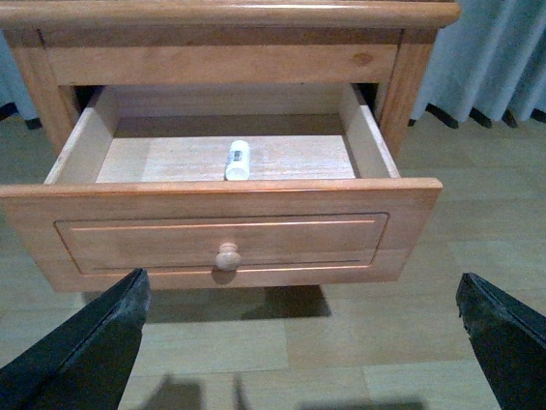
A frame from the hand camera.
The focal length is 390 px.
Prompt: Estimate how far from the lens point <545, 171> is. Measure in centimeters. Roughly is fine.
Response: 99cm.

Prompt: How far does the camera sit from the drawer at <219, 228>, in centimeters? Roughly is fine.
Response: 34cm.

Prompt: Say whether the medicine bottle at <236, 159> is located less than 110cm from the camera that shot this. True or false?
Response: True.

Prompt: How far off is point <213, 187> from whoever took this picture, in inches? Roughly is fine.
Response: 12in.

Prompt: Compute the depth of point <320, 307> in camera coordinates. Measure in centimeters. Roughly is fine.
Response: 68cm.

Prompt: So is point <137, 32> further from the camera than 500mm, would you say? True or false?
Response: False.

